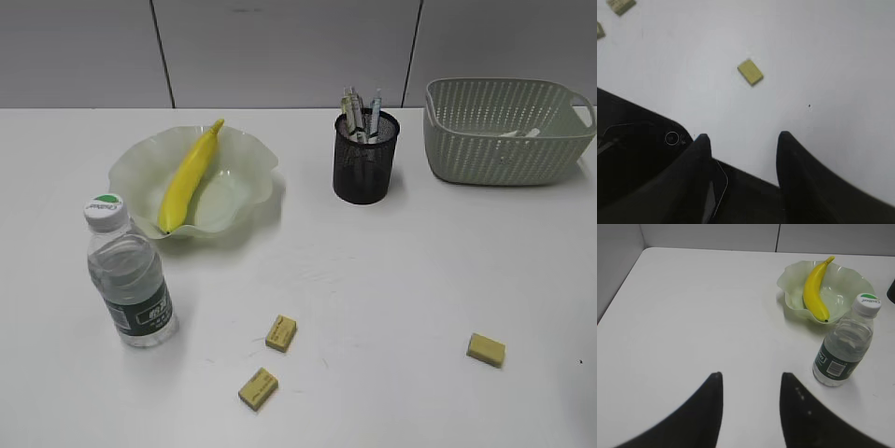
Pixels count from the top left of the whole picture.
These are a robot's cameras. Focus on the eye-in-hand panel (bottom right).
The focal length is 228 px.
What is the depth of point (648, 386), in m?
0.385
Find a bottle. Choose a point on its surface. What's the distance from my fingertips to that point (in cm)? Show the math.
Where the fingertips would meet: pixel (751, 395), depth ~ 12.0 cm
Bottle: pixel (842, 347), depth ~ 32.9 cm
Ahead = object depth - fingertip depth = 32.9 - 12.0 = 20.9 cm
Right of the fingertips ~ 13.5 cm
Down from the fingertips ~ -0.6 cm
Distance = sqrt(ahead**2 + right**2 + down**2) = sqrt(20.9**2 + 13.5**2 + (-0.6)**2) = 24.9 cm
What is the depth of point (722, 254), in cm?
68.9
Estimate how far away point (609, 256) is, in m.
0.519
